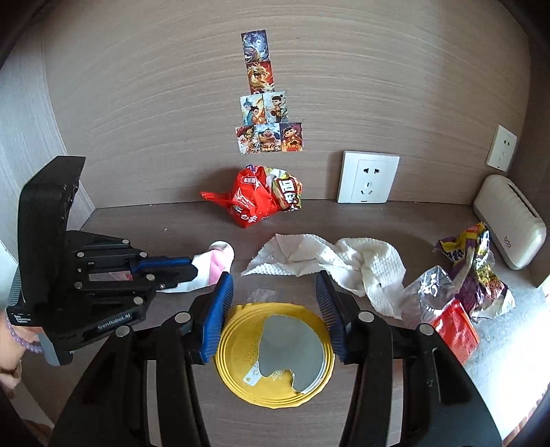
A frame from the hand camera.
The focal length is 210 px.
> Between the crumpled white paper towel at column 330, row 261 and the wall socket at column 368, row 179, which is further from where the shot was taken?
wall socket
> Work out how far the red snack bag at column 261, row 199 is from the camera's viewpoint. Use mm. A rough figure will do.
252
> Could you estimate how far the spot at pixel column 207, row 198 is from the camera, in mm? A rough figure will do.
258
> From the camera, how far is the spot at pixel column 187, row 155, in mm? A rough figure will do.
268
